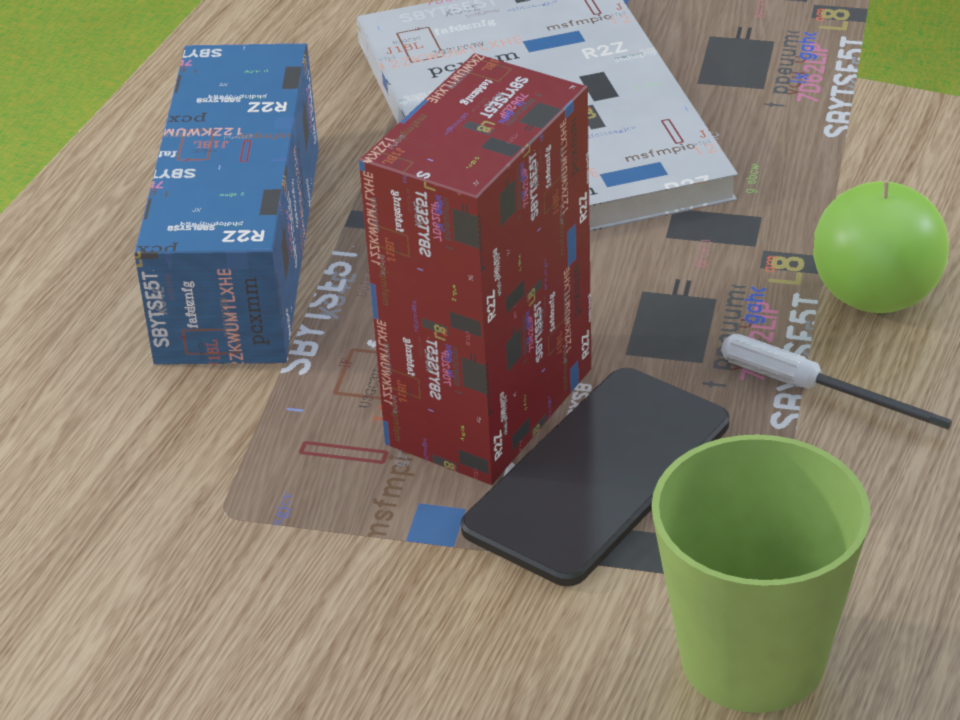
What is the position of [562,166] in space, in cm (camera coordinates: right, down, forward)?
(3.9, -9.0, 107.7)

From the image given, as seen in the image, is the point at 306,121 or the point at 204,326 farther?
the point at 306,121

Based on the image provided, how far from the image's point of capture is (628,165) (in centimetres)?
129.1

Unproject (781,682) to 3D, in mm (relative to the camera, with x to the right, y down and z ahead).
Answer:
(129, 138, 990)

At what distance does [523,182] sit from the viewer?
1.046m

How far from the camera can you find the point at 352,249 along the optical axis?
127.3 cm

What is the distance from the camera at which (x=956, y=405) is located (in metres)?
1.153

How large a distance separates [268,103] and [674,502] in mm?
382

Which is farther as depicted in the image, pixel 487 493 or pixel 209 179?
pixel 209 179

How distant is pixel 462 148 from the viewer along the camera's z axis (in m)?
1.038

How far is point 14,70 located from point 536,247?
5.525ft

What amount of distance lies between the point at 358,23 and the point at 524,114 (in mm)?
389

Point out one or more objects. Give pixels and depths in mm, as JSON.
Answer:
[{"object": "cup", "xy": [758, 535], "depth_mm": 1029}, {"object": "screwdriver", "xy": [810, 375], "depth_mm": 1158}]

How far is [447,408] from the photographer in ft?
3.626

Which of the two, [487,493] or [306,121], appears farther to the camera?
[306,121]

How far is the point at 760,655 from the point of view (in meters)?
0.972

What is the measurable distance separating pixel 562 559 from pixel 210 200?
0.275m

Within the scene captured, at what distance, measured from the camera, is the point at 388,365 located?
1.110 meters
